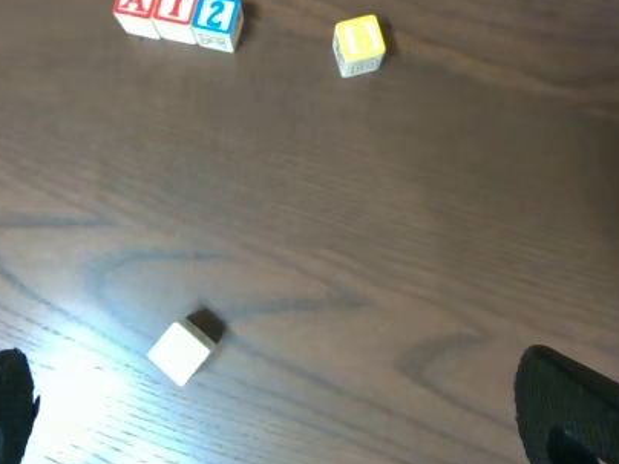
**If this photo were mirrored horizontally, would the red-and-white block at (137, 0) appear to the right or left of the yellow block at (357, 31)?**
right

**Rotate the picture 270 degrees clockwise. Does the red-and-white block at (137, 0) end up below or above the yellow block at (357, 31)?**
below

